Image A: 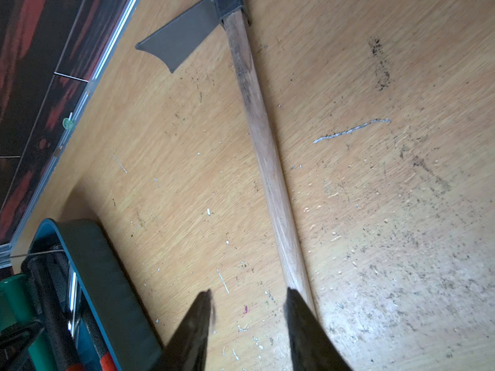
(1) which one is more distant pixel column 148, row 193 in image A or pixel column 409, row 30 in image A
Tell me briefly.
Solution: Pixel column 148, row 193 in image A, I'd say.
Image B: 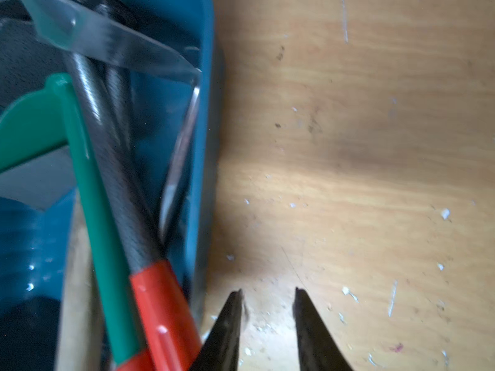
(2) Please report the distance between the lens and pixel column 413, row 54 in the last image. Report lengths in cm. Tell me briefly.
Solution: About 18 centimetres.
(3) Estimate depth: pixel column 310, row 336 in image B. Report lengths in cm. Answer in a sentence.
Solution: That's 7 centimetres.
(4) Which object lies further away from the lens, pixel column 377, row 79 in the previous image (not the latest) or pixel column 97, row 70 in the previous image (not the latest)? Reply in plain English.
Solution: Looks like pixel column 97, row 70 in the previous image (not the latest).
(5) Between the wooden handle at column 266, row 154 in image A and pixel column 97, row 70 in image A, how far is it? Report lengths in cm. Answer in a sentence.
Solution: They're about 37 centimetres apart.
